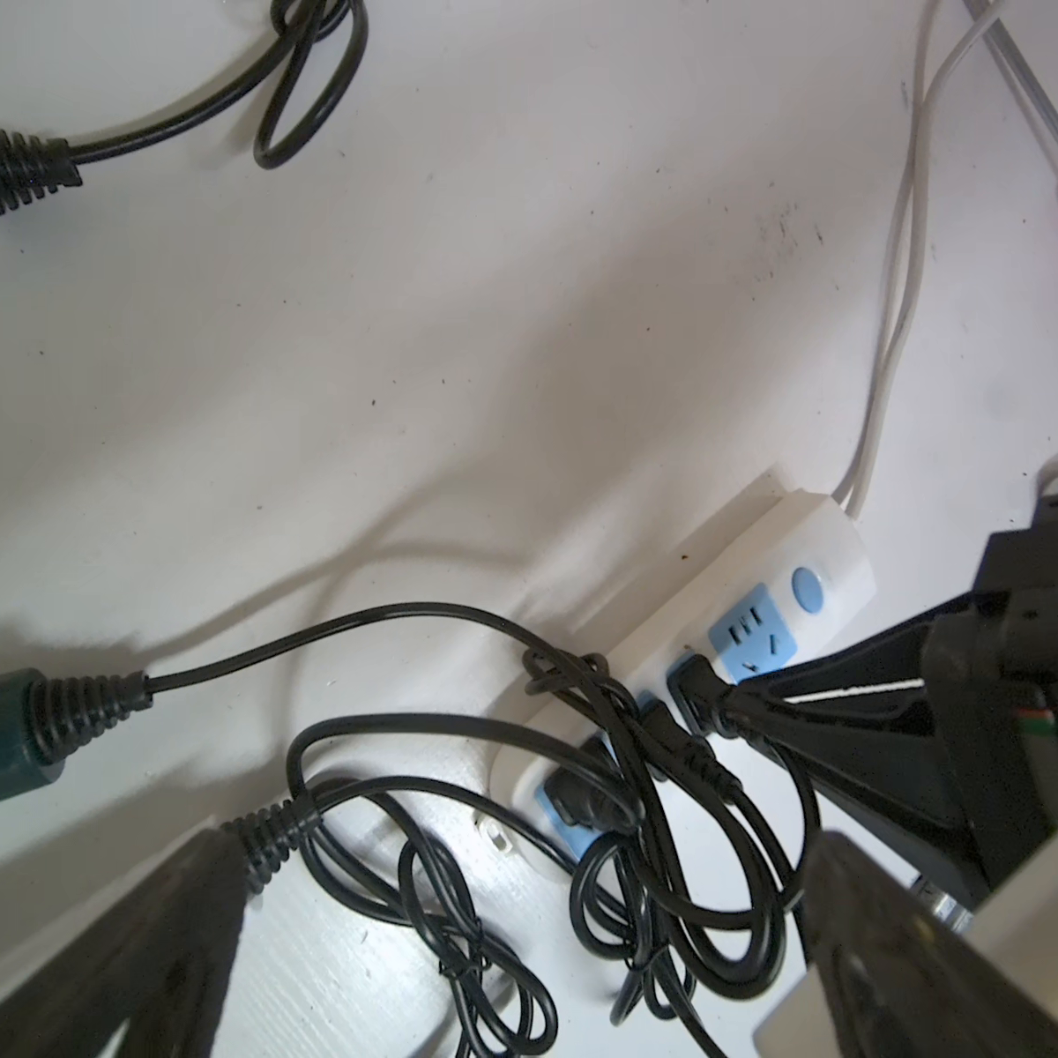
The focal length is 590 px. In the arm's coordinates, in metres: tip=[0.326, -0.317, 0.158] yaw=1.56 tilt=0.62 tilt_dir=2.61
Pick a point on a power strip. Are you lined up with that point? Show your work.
Power strip: at (786, 585)
Where the gripper would land if it went straight down: (400, 691)
Error right in the image: about 0.156 m
Error up in the image: about 0.036 m
Image right, in the arm's axes = (cos(yaw), sin(yaw)) = (cos(1.56), sin(1.56)) = (0.011, 1.000)
Image up, in the arm's axes = (-sin(yaw), cos(yaw)) = (-1.000, 0.011)
Move = error right * image right + error up * image up = 0.156 * (0.011, 1.000) + 0.036 * (-1.000, 0.011) = (-0.034, 0.156) m
New position = tip + move = (0.326, -0.317) + (-0.034, 0.156) = (0.292, -0.161) m
Length of the move = sqrt((-0.034)^2 + 0.156^2) = 0.160 m
Lined up (within 0.02 m)? 0.160 >= 0.02, so no
